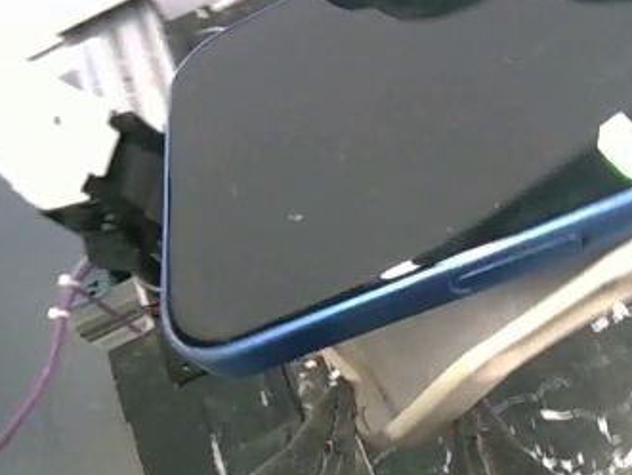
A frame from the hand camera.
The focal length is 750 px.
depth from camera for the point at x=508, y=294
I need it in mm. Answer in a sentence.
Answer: The point at x=508, y=294 is at a depth of 96 mm.
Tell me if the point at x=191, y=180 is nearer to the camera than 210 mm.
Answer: Yes.
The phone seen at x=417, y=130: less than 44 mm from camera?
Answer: No.
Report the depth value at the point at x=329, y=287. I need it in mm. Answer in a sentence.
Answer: Seen from the camera, the point at x=329, y=287 lies at a depth of 95 mm.
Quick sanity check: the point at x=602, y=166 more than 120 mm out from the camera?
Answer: No.
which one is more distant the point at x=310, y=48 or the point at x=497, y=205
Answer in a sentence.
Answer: In this photo, of the point at x=310, y=48 and the point at x=497, y=205, the more distant one is the point at x=310, y=48.
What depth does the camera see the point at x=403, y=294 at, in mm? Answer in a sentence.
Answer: From the viewpoint of this photo, the point at x=403, y=294 is 91 mm away.
